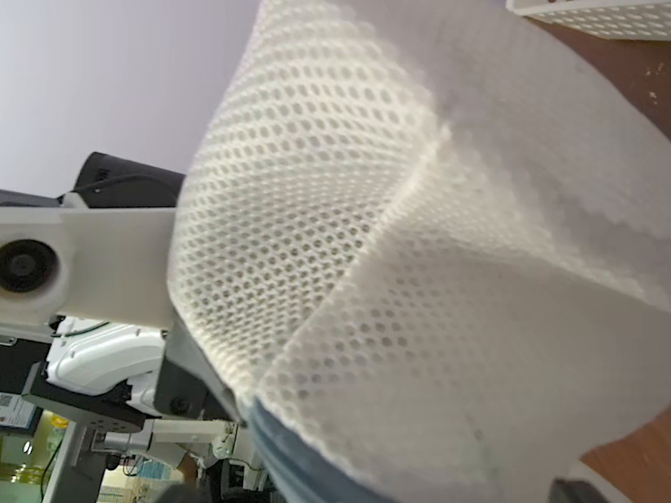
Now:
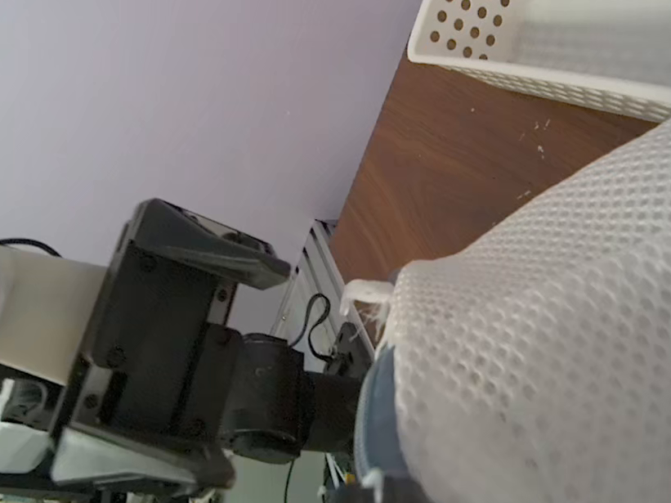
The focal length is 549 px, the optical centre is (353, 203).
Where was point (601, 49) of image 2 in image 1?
out of view
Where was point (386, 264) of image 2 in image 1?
hidden
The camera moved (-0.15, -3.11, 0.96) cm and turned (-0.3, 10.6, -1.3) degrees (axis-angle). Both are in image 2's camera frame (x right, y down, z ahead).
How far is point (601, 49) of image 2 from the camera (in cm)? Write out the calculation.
Match in image 1: out of view, so can't triangulate
Estimated depth ≈ 35.3 cm
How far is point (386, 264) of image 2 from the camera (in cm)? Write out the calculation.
Match in image 1: hidden, so can't triangulate
Estimated depth ≈ 54.9 cm
